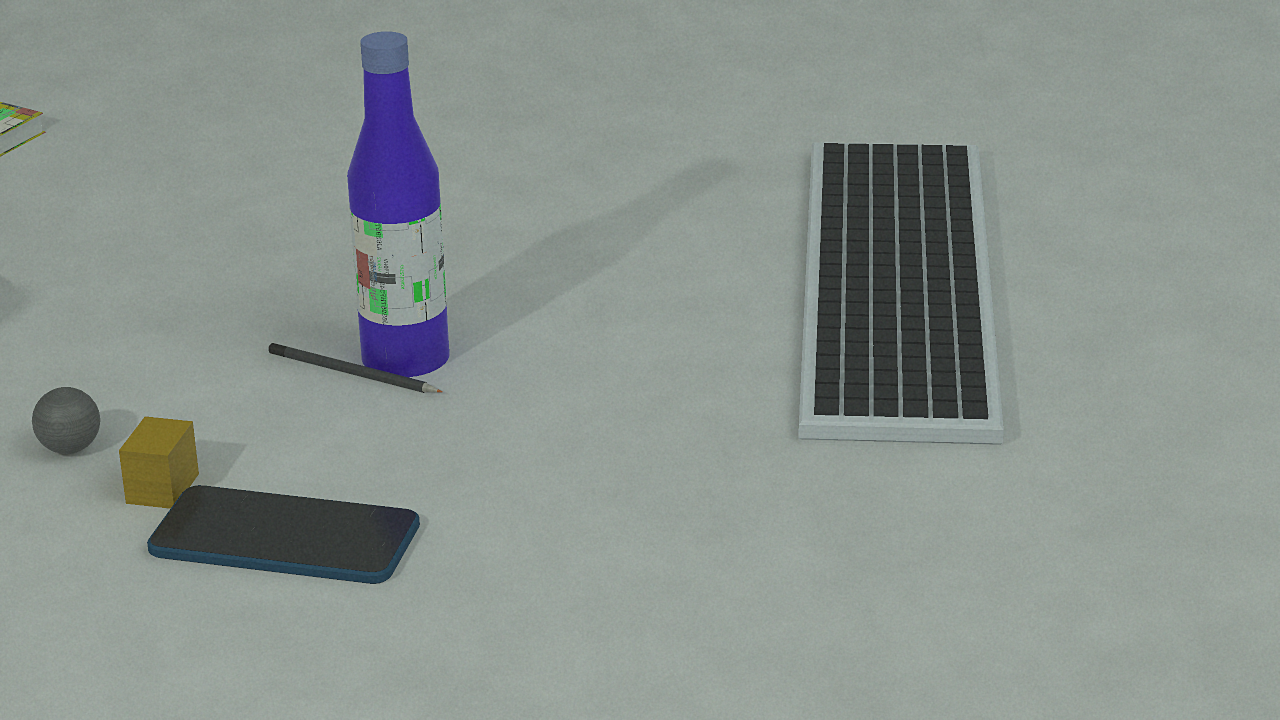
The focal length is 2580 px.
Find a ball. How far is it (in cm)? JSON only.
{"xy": [66, 420], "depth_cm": 163.3}
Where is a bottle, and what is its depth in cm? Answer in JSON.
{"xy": [396, 222], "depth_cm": 168.2}
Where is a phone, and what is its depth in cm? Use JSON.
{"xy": [285, 534], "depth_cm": 155.7}
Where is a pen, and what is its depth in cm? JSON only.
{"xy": [351, 368], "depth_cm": 173.9}
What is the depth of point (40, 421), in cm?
163.6
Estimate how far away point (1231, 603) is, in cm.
149.2
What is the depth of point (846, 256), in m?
1.848
